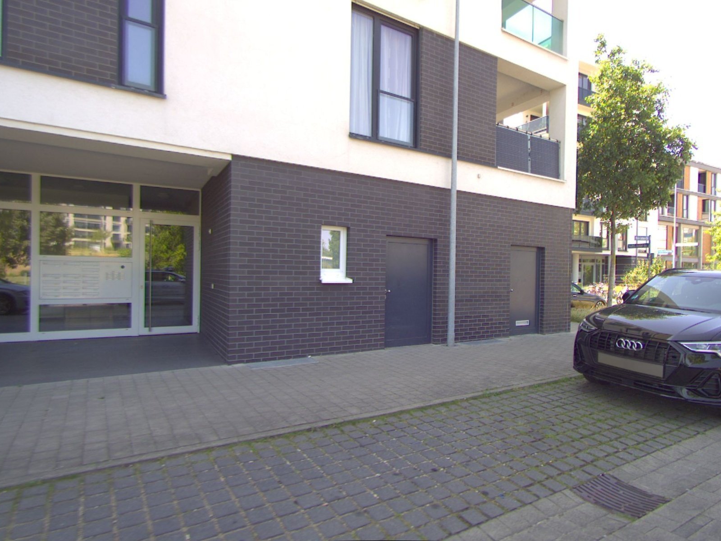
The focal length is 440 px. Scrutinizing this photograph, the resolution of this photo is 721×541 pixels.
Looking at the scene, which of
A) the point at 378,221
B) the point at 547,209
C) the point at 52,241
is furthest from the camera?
the point at 52,241

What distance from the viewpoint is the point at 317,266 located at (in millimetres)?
7546

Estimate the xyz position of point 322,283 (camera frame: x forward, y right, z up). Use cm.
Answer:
(744, -62, -21)

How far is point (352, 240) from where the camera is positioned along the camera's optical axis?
7702mm

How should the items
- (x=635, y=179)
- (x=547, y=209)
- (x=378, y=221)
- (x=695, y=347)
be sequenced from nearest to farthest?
(x=695, y=347) → (x=378, y=221) → (x=547, y=209) → (x=635, y=179)

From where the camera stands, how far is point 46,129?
561 cm

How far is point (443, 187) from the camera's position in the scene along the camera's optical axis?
345 inches

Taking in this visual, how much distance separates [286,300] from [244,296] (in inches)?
25.5

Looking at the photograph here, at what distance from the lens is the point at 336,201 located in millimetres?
7525

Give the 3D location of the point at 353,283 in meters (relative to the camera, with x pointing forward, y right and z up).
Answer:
(7.73, -0.11, -0.22)

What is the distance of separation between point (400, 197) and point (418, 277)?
1539 mm

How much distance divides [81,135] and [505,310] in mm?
8133

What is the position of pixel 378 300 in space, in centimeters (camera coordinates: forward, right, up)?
(800, 33, -52)

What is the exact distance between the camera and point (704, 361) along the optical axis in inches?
166

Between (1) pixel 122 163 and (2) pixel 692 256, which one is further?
(2) pixel 692 256

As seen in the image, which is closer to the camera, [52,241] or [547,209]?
[547,209]

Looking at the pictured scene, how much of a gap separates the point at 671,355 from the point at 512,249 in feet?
18.7

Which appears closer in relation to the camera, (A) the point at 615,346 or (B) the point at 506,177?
(A) the point at 615,346

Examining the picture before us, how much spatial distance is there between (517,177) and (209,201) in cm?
647

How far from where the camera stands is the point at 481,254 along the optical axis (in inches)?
364

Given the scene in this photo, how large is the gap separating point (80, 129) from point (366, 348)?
508cm

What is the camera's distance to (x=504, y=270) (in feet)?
31.4

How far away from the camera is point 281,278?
23.1ft
